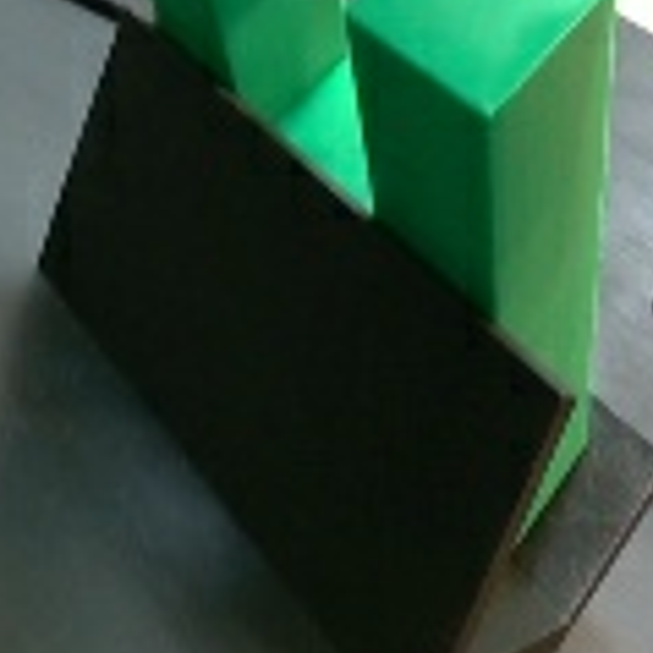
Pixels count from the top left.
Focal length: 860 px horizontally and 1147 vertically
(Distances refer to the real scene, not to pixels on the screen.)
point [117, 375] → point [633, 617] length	0.141 meters
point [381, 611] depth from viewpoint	0.143 meters
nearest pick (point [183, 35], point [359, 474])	point [359, 474]
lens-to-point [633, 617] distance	0.225 meters
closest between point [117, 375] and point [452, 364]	point [452, 364]
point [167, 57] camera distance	0.181 meters
